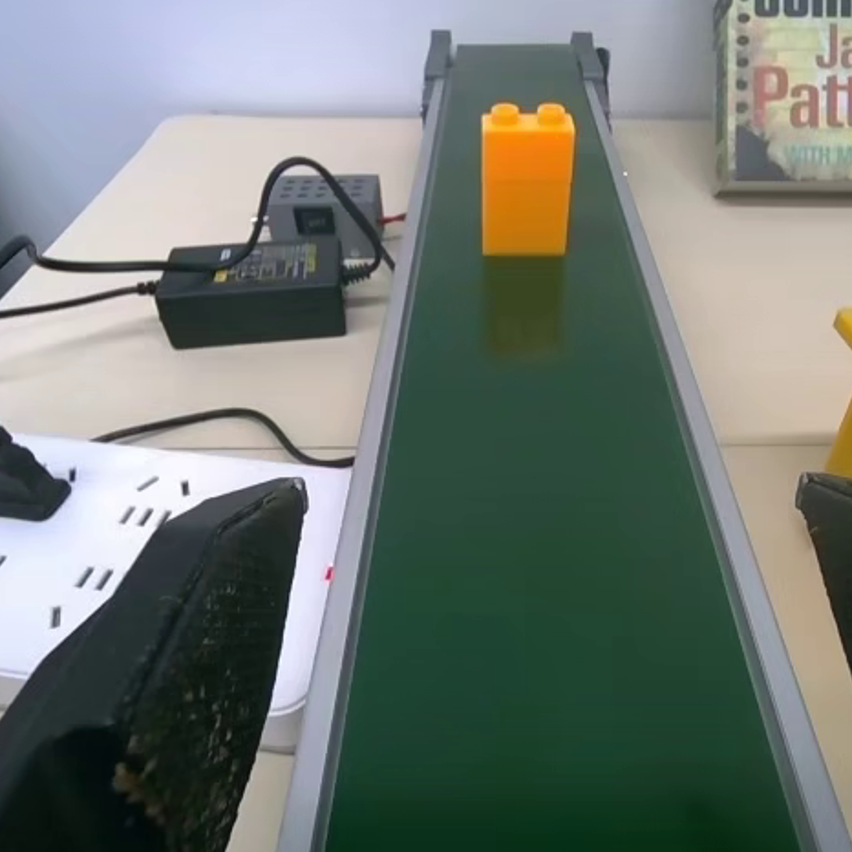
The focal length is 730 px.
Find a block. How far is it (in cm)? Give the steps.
Pixel: (529, 149)
Endpoints: (529, 114), (529, 255)
Apparent size = 255 - 114 = 141 px
Physical size: about 4.9 cm
Distance from the camera = focal length * physical size / apparent size = 730 * 4.9 / 141 = 25.4 cm
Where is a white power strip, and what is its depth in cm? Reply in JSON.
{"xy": [2, 587], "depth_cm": 21.6}
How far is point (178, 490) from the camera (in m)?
0.25
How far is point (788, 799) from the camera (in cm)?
12.4
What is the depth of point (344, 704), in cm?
13.7
